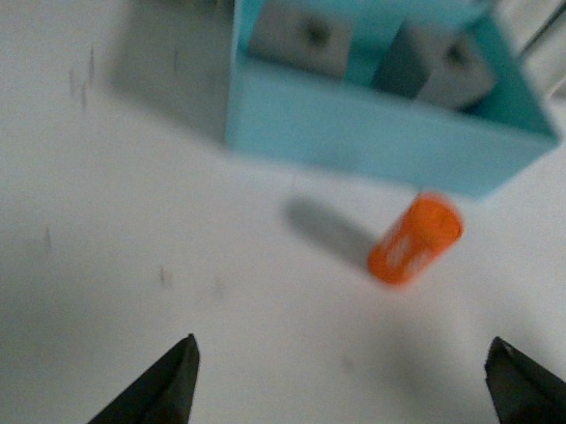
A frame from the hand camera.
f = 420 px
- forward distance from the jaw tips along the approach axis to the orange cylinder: 19.7 centimetres
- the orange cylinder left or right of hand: right
